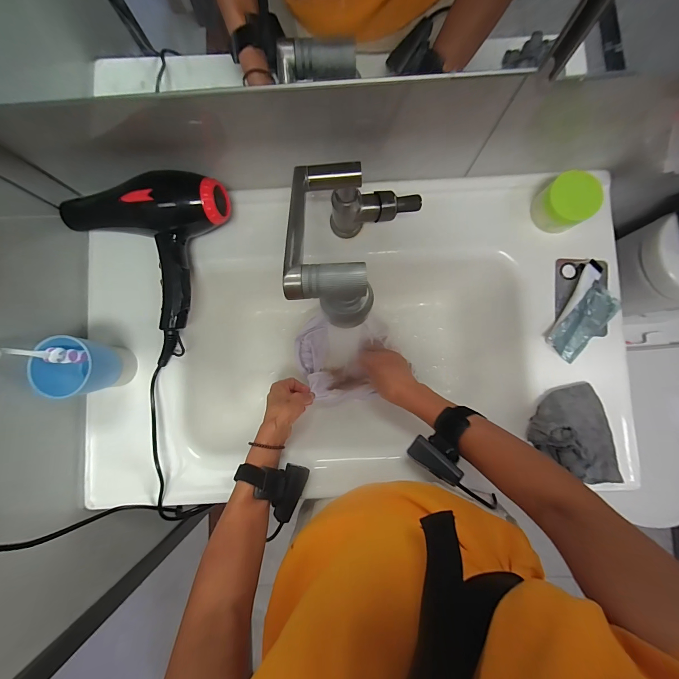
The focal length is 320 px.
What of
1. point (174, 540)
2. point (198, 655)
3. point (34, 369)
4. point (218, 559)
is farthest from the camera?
point (174, 540)

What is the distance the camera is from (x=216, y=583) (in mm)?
297

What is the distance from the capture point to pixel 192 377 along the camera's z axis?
1.688 feet

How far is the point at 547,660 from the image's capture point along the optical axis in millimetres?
161

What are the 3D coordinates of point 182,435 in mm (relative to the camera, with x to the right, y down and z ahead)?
(-241, 148, 492)

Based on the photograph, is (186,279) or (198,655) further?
(186,279)

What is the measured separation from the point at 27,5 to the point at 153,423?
557 mm

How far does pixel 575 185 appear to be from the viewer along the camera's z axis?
1.423 ft

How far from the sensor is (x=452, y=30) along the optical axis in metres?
0.41

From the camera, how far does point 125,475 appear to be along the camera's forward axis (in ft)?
1.61

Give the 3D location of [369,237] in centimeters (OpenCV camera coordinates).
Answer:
(5.0, -16.8, 52.8)

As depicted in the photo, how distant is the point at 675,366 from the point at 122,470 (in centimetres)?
126.9

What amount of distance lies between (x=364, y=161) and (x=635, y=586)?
0.54m

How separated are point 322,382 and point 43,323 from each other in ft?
1.31

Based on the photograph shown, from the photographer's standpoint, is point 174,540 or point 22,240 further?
point 174,540

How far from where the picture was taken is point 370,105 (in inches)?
17.34

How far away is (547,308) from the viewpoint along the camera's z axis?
1.588 ft

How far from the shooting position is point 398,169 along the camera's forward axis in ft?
1.60

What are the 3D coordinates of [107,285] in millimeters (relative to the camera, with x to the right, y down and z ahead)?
(-358, -83, 495)

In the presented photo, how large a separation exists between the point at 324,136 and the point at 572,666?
0.57 meters

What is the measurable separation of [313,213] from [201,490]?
0.47 meters

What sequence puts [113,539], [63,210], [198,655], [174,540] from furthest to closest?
[174,540], [113,539], [63,210], [198,655]

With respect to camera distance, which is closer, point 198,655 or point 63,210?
point 198,655
